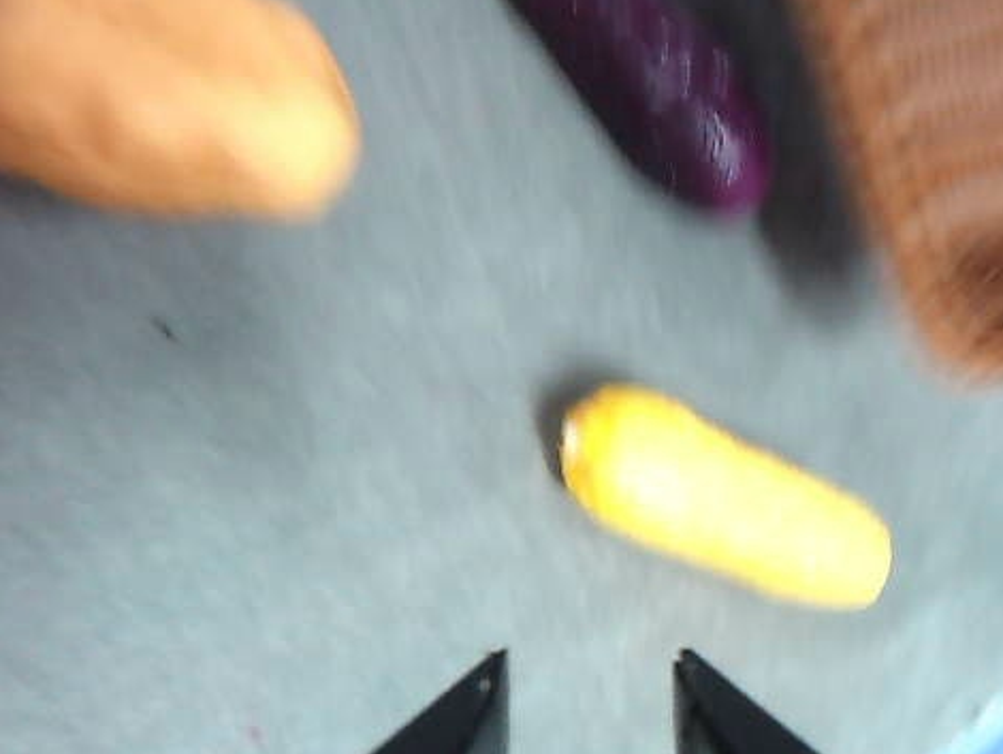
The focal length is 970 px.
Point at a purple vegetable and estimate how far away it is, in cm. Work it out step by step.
Pixel: (664, 90)
Endpoints: (596, 111), (706, 30)
Size in pixels = √((706 − 596)² + (111 − 30)²) = 137 px
True size ≈ 4.3 cm
Distance from the camera = focal length × true size ÷ size in pixels = 970 × 4.3 ÷ 137 = 30.4 cm
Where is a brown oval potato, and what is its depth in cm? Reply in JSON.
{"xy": [146, 92], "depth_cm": 21.0}
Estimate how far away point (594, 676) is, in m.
0.312
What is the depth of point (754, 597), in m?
0.347
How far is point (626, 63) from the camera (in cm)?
30.4
